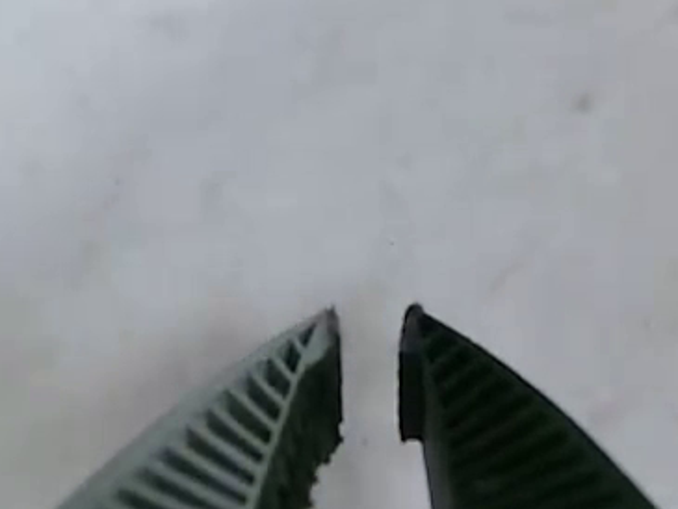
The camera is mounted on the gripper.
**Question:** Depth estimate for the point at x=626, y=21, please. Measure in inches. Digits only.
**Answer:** 6.8

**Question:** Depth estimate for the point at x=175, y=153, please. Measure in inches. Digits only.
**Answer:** 7.4

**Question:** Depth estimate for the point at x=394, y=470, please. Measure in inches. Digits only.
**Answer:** 6.1

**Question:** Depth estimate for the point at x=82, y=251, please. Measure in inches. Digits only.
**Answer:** 7.3

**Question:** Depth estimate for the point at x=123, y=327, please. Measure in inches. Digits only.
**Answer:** 7.0

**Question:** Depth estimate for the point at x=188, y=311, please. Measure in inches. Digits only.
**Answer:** 6.9

